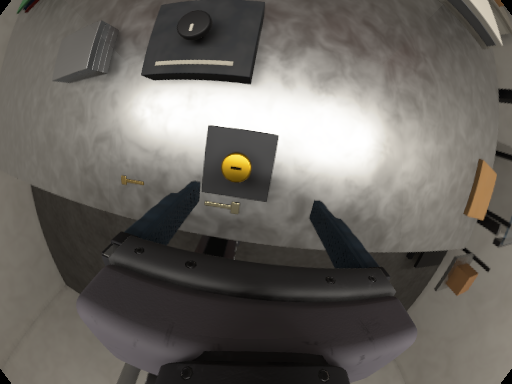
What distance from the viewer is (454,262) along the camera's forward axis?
2.734 feet

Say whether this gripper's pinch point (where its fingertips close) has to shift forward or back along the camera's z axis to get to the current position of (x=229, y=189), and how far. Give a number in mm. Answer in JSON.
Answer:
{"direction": "forward", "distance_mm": 147}

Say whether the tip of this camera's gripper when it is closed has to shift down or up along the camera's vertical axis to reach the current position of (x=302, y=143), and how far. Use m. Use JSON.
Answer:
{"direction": "up", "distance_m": 0.100}

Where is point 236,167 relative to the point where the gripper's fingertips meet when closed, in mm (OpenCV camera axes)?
(-33, -50, 97)

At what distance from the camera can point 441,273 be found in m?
1.521

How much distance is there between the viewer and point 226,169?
308 mm

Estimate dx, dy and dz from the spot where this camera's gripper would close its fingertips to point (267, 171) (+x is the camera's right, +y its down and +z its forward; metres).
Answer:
(0.021, -0.047, 0.135)

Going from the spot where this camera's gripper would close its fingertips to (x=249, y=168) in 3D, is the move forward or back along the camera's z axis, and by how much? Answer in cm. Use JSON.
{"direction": "forward", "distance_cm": 9.9}

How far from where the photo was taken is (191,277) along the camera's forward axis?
6.1cm

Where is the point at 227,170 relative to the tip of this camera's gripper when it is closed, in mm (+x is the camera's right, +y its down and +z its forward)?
(-48, -46, 100)

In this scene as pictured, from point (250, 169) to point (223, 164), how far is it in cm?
4.6

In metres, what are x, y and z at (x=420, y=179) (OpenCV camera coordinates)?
(0.426, -0.032, 0.353)

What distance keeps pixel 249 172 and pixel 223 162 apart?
4.6 centimetres

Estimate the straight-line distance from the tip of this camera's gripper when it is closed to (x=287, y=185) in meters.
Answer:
0.167

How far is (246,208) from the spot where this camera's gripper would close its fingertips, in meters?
0.173

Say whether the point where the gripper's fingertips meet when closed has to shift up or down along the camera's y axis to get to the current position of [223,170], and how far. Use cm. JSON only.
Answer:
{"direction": "up", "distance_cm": 4.6}

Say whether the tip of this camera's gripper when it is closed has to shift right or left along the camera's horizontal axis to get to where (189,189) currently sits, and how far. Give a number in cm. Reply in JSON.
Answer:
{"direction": "left", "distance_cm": 6.5}

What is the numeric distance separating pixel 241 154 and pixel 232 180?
0.047 metres

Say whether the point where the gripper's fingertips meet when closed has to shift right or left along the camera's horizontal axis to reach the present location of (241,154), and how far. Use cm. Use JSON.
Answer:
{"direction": "left", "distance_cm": 2.4}

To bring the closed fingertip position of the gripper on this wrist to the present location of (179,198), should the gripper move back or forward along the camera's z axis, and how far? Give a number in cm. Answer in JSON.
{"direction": "back", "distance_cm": 5.8}
